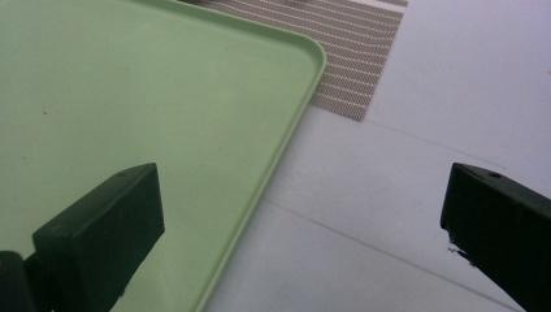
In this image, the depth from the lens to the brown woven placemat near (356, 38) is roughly 26.8 cm.
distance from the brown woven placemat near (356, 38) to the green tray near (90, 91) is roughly 24.5 cm
